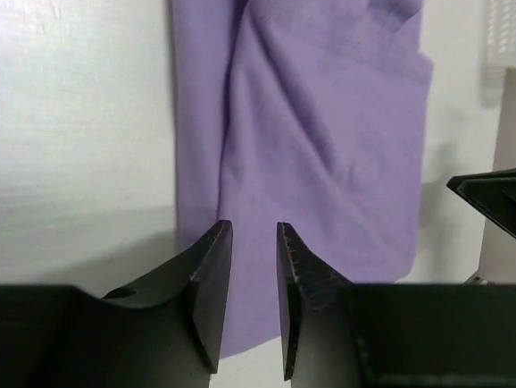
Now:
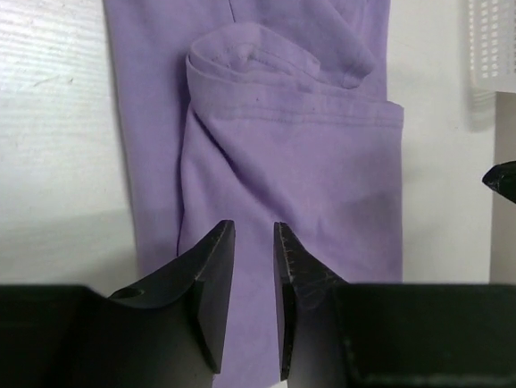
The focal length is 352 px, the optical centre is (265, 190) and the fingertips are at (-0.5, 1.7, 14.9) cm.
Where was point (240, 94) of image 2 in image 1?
[299, 4]
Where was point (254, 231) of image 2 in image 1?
[296, 162]
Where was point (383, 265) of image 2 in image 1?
[401, 223]
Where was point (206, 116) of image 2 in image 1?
[265, 20]
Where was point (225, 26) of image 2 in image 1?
out of view
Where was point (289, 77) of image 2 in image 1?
[341, 2]
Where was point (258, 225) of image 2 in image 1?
[300, 155]
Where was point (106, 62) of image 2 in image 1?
out of view
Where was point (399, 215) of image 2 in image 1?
[419, 173]
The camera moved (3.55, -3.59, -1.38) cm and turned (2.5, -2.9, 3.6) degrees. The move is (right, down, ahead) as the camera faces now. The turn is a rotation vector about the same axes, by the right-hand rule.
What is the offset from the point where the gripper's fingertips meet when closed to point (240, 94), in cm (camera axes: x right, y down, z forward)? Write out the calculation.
Same point in image 1: (299, 4)
Lens distortion: small
Corrected for the turn = (299, 4) rotated by (-2.5, 2.9, -3.6) degrees = (305, 20)
Parallax in y = 20 - 94 = -74 px
Pixels from centre = 20 - 190 = -170 px
Depth = (focal length * move down - pixels from centre * move ahead) / parallax = (352 * (-3.59) - (-170) * (-1.38)) / (-74) = (-1263.68 - 234.6) / (-74) = -1498.28 / (-74) = 20.2 cm
Right of the camera = (x - centre x) * depth / focal length = (240 - 265) * 20.2 / 352 = -1.4 cm
Down from the camera = (y - centre y) * depth / focal length = (94 - 190) * 20.2 / 352 = -5.5 cm
Offset = (right, down, depth) - fingertips = (-1.4, -5.5, 20.2) - (-0.5, 1.7, 14.9) = (-0.9, -7.2, 5.3) cm
Between the fingers? no
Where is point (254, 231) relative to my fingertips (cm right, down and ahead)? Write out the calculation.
Same point in image 1: (296, 162)
Lens distortion: small
Corrected for the turn = (296, 162) rotated by (-2.5, 2.9, -3.6) degrees = (313, 175)
Parallax in x = 313 - 254 = 59 px
Pixels from centre = 313 - 265 = 48 px
Depth = (focal length * move right - pixels from centre * move ahead) / parallax = (352 * 3.55 - 48 * (-1.38)) / 59 = (1249.6 - (-66.24)) / 59 = 1315.84 / 59 = 22.3 cm
Right of the camera = (x - centre x) * depth / focal length = (254 - 265) * 22.3 / 352 = -0.7 cm
Down from the camera = (y - centre y) * depth / focal length = (231 - 190) * 22.3 / 352 = 2.6 cm
Offset = (right, down, depth) - fingertips = (-0.7, 2.6, 22.3) - (-0.5, 1.7, 14.9) = (-0.2, 0.9, 7.4) cm
Between the fingers? no
